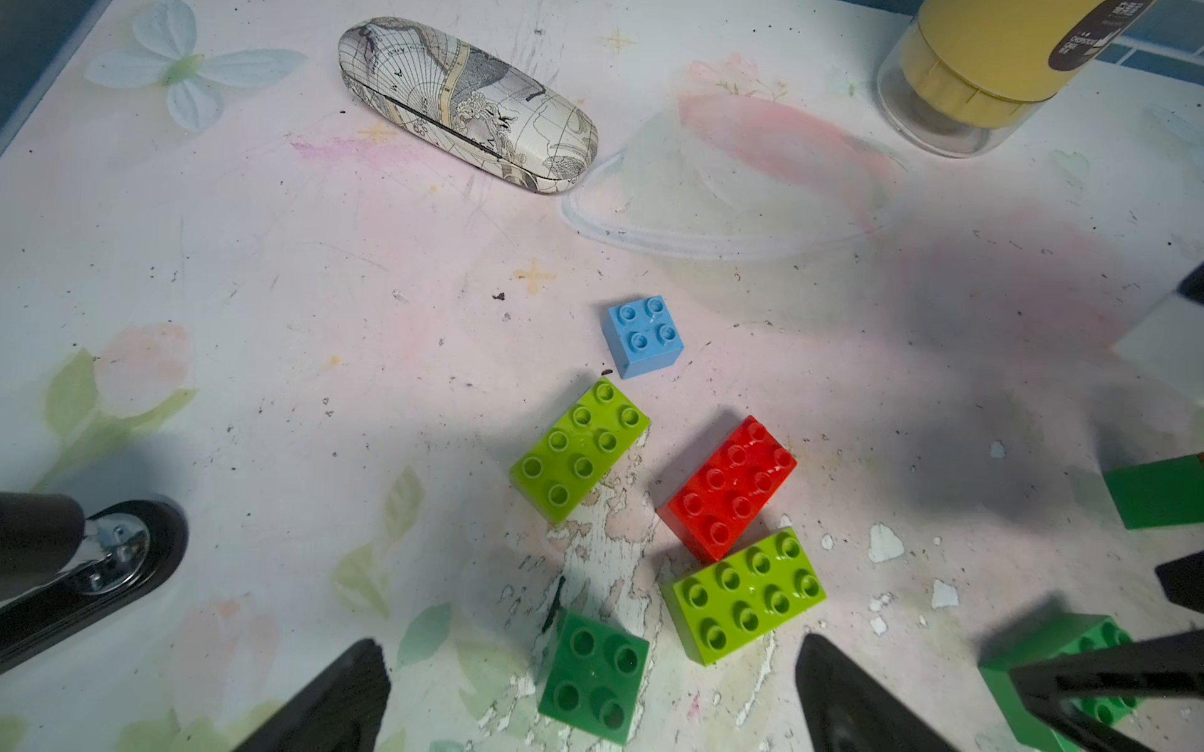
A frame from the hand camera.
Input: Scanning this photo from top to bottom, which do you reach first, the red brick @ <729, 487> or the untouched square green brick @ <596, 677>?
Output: The red brick.
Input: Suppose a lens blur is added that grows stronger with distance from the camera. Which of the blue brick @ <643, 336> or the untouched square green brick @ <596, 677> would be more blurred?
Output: The blue brick.
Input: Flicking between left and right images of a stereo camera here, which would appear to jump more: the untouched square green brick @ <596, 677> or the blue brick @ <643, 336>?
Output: The untouched square green brick.
